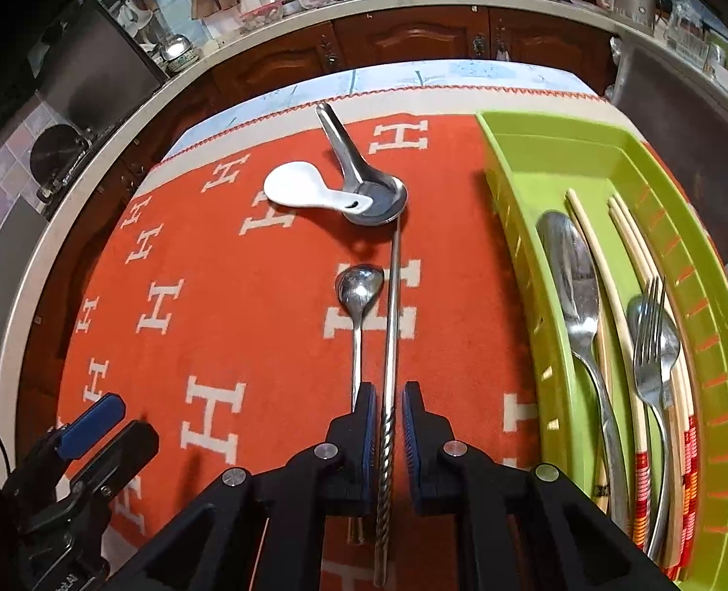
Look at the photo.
What's farther from the viewpoint: the twisted rod at (389,370) or the cloth at (257,327)?
[A] the twisted rod [B] the cloth
[B]
Compute the depth of the tray at (514,240) in camera coordinates.
[A] 0.130 m [B] 0.251 m
[A]
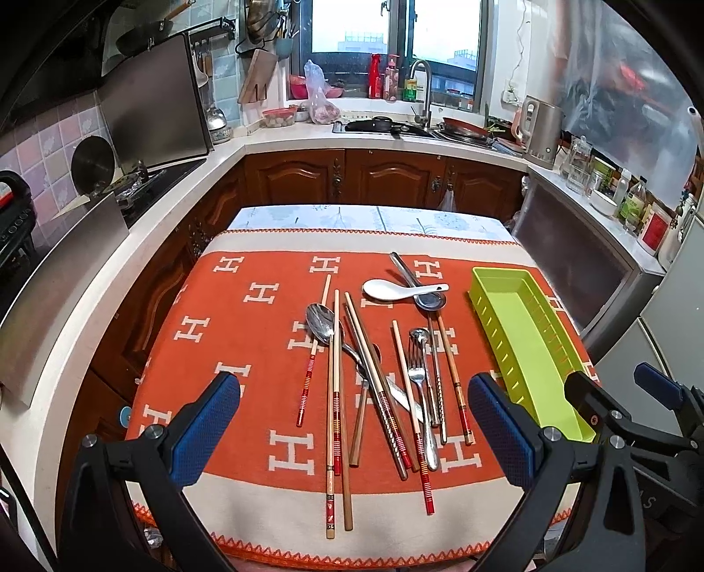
What's farther from the viewpoint: the white ceramic spoon at (396,290) or the orange cloth at (247,343)?
[A] the white ceramic spoon [B] the orange cloth
[A]
Compute the depth of the empty lime-green tray at (524,335) in camera coordinates.
[A] 0.631 m [B] 0.346 m
[B]
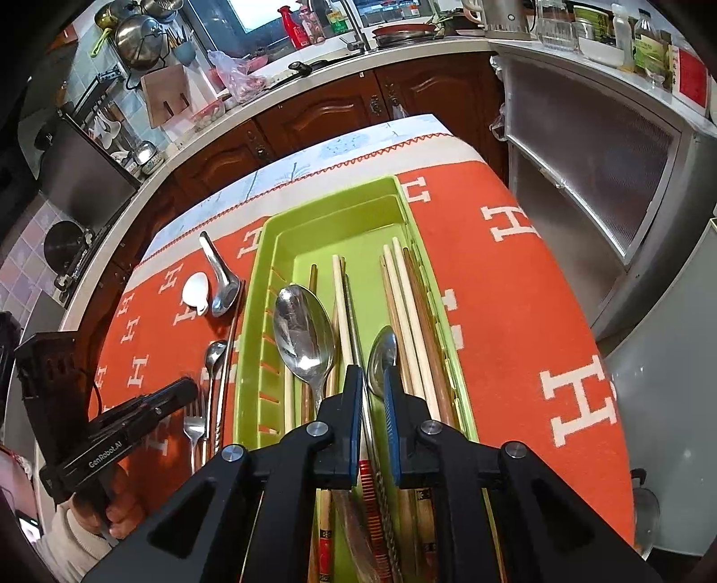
What's farther from the viewpoint: the small spoon at (383,354) or the spot at pixel (209,386)?
[A] the small spoon at (383,354) [B] the spot at pixel (209,386)
[B]
Compute the depth of the fork at (195,419) in camera coordinates.
[A] 0.186 m [B] 1.006 m [C] 0.573 m [D] 0.326 m
[A]
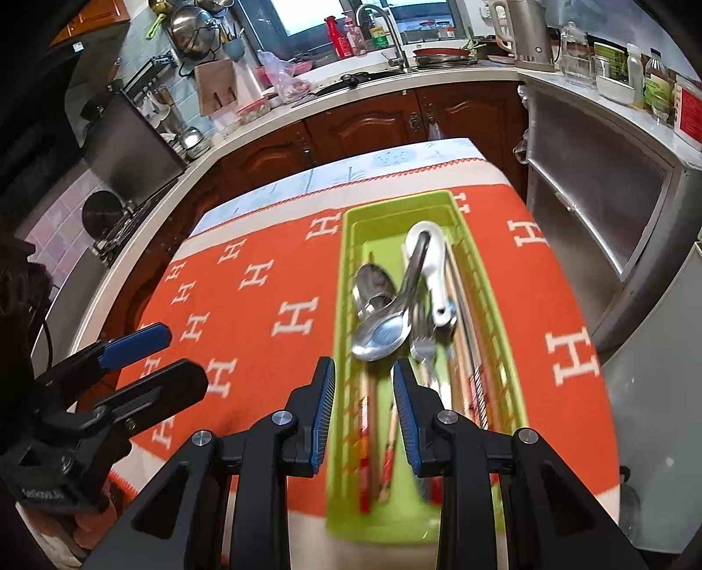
Compute the depth of the spot at pixel (364,94) in camera coordinates.
[A] 0.637 m [B] 1.396 m
[A]
